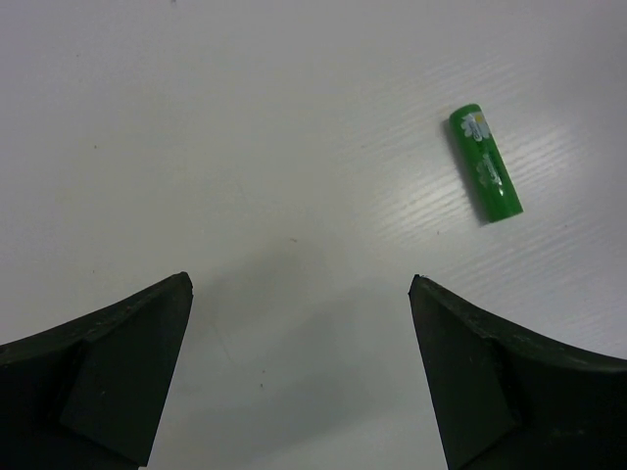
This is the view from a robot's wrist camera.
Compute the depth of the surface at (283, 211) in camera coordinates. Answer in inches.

9.4

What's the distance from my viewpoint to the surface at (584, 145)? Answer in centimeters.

22.3

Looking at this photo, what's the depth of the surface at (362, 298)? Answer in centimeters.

23.3

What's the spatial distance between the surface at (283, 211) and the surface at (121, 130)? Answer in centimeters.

12.1

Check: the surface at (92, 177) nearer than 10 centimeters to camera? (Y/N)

N

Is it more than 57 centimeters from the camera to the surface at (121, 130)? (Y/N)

N

